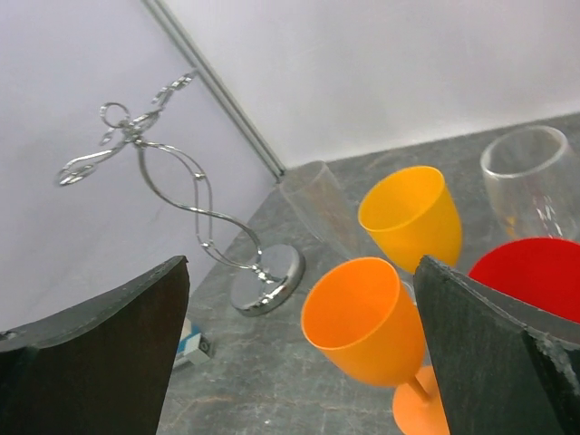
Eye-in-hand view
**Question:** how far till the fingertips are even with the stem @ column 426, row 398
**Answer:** 2.0 centimeters.

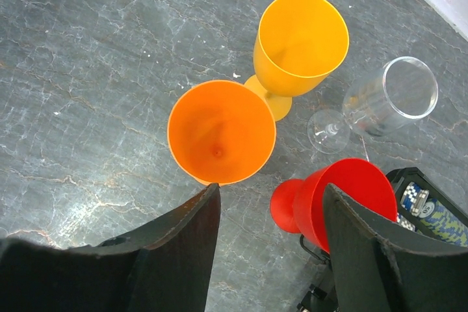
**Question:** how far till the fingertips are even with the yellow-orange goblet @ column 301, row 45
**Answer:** 20.8 centimeters.

